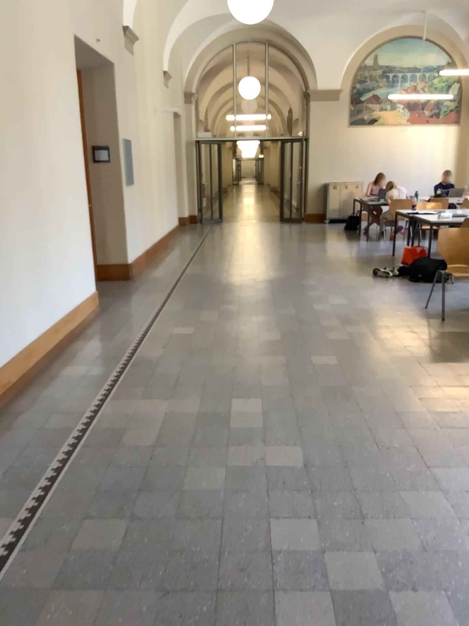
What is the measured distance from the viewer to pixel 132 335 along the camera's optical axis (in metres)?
4.69

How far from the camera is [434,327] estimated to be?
15.7 ft

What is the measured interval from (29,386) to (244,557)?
2.26 m

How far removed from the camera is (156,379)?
148 inches

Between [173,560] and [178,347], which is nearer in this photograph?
[173,560]

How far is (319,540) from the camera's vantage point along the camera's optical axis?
211 centimetres

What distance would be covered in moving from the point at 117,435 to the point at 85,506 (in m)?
0.65

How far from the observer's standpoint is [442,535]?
2.13m

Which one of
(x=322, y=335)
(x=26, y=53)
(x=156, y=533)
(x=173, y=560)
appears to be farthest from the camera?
(x=322, y=335)

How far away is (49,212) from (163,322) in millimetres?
1443

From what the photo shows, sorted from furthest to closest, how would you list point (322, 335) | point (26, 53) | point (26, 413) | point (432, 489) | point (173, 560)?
point (322, 335), point (26, 53), point (26, 413), point (432, 489), point (173, 560)

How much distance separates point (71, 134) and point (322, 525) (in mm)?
3968

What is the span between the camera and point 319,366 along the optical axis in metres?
3.92

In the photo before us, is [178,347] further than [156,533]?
Yes

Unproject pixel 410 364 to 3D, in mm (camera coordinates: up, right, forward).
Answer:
(-437, 1328, 3943)

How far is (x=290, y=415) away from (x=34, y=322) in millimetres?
2056

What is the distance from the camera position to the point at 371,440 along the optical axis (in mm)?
2865

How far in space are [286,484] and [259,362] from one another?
63.2 inches

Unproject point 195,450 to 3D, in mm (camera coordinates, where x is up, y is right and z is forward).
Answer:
(-767, -203, 2801)

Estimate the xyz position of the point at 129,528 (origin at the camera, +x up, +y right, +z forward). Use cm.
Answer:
(-93, -43, 219)

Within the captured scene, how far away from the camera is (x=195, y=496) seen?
7.88ft

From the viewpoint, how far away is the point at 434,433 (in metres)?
2.91
